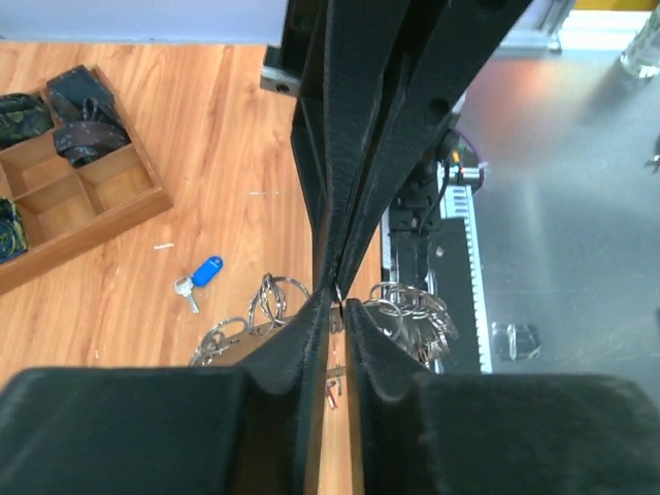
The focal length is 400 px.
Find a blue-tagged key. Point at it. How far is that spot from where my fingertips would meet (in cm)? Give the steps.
Where the fingertips would meet: at (334, 301), depth ≈ 14.9 cm
Blue-tagged key: at (204, 273), depth ≈ 52.5 cm
Forward = object depth − fingertip depth = 52.5 − 14.9 = 37.6 cm
Right of the fingertips ≈ -17.1 cm
Down from the fingertips ≈ 1.1 cm
Distance = √(forward² + right² + down²) = √(37.6² + (-17.1)² + 1.1²) = 41.3 cm
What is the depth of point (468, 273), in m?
0.530
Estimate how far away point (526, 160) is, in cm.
59.8
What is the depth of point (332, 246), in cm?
14.5
